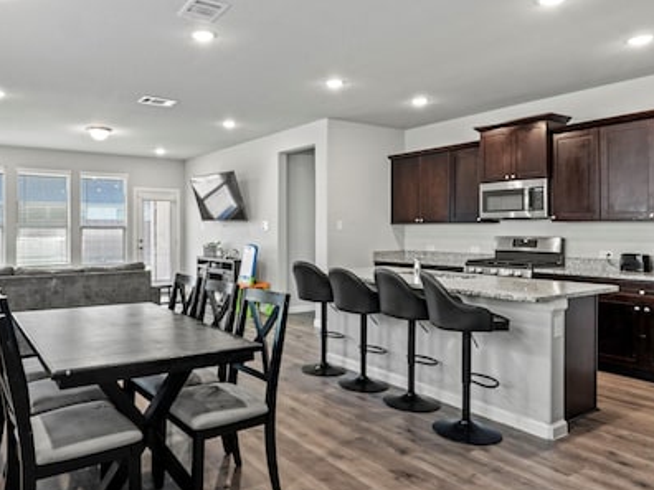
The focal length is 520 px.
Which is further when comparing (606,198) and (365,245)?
(365,245)

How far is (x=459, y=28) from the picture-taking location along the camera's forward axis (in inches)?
144

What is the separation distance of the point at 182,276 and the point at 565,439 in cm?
259

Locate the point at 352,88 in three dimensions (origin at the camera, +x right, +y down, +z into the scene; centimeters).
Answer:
(23, -152, 507)

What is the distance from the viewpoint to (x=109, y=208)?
892cm

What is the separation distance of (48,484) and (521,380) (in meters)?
2.76

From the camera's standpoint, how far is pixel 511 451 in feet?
10.1

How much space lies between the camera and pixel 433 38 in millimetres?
3843

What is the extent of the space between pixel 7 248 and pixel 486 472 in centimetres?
780

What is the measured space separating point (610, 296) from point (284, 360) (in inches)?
113

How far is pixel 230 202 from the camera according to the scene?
7873 mm

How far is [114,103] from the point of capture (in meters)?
5.32

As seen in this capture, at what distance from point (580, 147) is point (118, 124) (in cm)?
523

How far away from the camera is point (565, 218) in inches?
213

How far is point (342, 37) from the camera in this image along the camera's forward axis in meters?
3.73

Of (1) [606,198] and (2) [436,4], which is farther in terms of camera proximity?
(1) [606,198]

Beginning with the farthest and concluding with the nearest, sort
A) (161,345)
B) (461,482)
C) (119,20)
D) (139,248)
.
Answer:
1. (139,248)
2. (119,20)
3. (461,482)
4. (161,345)

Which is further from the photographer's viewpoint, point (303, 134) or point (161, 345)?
point (303, 134)

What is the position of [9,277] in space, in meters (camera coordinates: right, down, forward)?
(-3.01, 0.31, 4.59)

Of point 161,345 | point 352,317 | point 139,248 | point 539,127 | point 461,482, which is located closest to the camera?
point 161,345

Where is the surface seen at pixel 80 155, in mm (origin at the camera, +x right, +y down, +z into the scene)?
(-4284, -1546, 8512)

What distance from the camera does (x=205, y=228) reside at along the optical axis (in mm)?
9119

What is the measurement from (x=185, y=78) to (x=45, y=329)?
280cm
